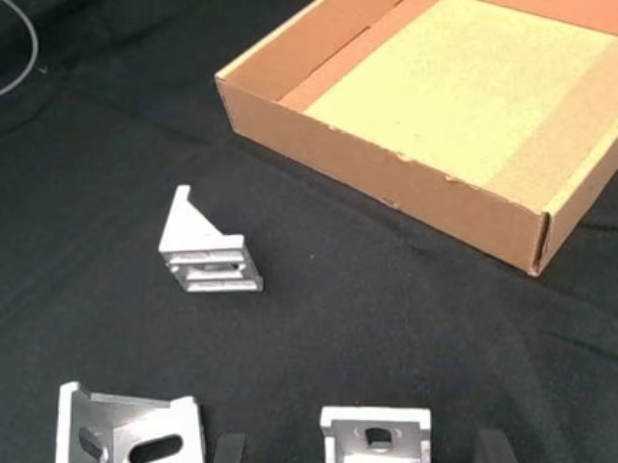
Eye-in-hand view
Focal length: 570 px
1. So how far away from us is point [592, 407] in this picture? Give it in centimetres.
20.9 centimetres.
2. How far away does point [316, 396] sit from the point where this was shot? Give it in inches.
9.0 inches.
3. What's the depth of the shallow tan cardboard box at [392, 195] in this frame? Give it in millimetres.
283 millimetres.
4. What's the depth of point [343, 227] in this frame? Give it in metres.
0.287 metres.
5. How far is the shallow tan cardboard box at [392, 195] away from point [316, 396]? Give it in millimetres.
108 millimetres.
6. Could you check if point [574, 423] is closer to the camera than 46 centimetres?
Yes.
